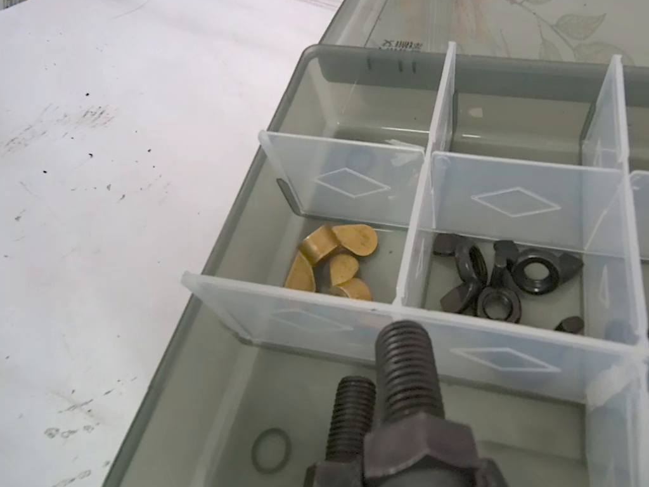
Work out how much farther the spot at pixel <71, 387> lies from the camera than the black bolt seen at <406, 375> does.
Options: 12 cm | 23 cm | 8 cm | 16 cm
12 cm
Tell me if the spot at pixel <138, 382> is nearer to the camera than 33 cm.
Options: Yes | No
Yes
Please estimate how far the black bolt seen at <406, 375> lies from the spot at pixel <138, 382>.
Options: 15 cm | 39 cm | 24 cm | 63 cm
15 cm
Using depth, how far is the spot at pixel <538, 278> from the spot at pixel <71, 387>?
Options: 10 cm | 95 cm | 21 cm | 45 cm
21 cm
